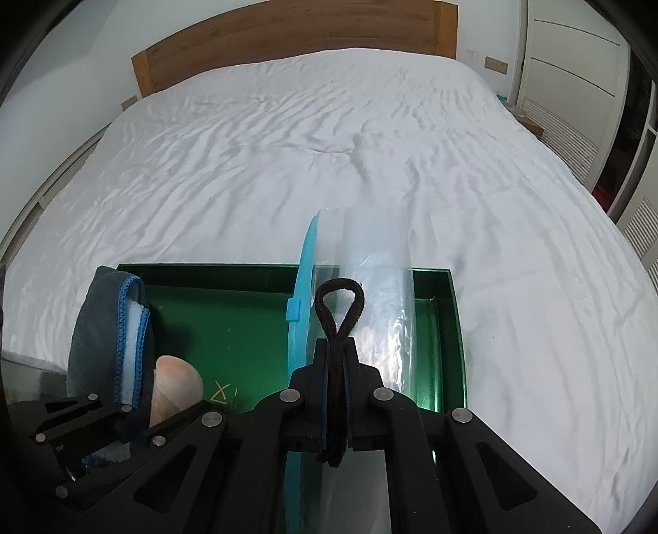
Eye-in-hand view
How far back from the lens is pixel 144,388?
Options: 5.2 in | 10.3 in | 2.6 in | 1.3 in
5.2 in
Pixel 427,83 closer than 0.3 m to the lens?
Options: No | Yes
No
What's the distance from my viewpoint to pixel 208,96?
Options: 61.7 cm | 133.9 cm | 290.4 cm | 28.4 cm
61.7 cm
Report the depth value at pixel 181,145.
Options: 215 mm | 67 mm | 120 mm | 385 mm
385 mm
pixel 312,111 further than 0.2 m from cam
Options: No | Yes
Yes
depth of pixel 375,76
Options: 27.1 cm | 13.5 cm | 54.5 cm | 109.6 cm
54.5 cm
